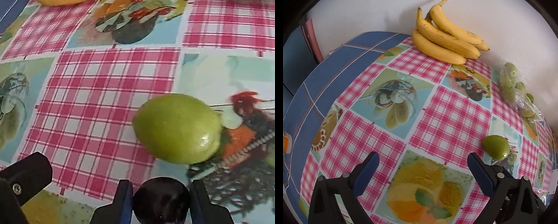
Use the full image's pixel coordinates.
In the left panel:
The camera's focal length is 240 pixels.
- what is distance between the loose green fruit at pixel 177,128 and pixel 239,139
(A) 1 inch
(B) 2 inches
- B
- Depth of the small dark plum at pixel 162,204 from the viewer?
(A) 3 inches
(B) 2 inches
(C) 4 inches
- C
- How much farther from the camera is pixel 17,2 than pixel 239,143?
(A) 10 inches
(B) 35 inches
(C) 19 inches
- A
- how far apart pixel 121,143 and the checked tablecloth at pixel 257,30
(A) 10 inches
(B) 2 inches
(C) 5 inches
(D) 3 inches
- C
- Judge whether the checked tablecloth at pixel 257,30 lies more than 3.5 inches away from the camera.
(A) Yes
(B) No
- A
